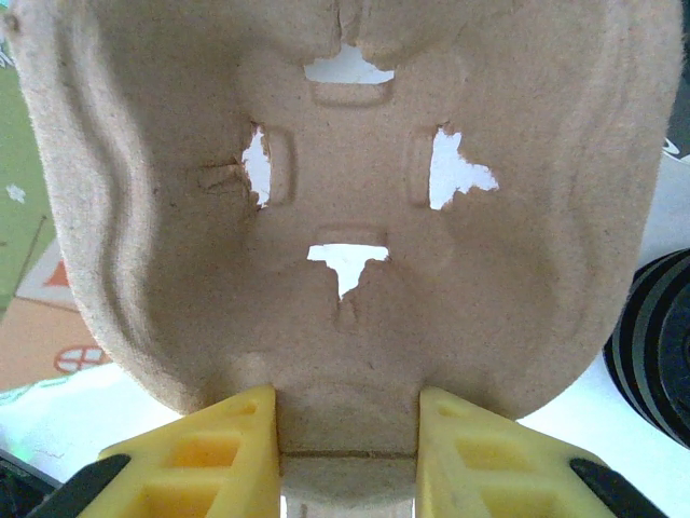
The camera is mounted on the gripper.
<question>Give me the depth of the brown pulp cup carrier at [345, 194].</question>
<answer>11.3 centimeters.</answer>
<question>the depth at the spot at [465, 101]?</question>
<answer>10.0 centimeters.</answer>
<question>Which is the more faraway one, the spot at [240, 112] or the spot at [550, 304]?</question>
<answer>The spot at [240, 112].</answer>
